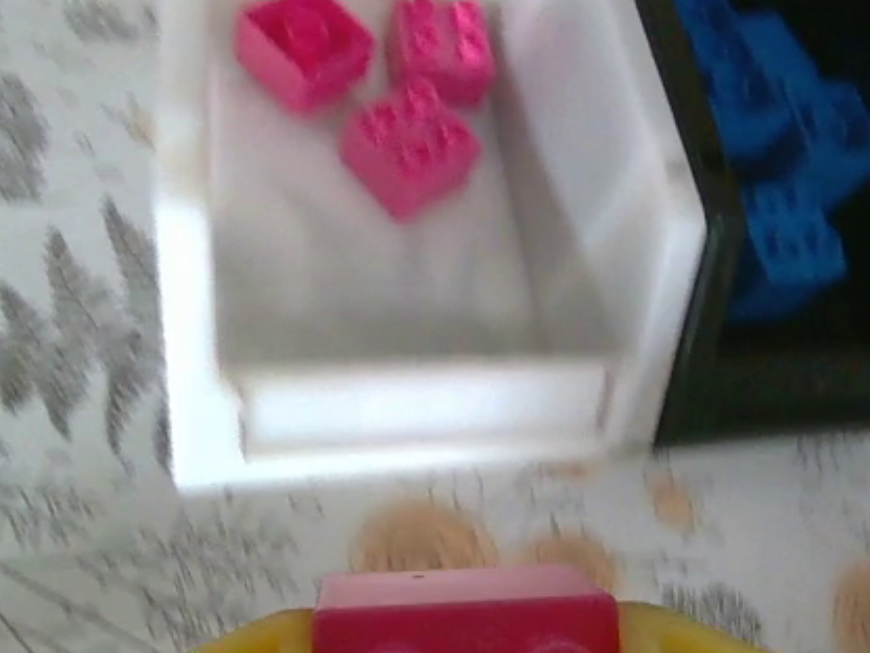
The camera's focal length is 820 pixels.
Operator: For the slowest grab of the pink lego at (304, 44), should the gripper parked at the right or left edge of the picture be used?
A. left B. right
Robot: B.
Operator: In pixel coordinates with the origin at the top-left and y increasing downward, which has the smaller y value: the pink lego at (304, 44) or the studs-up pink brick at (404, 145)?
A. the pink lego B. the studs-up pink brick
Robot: A.
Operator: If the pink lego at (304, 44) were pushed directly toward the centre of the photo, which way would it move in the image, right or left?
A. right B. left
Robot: A.
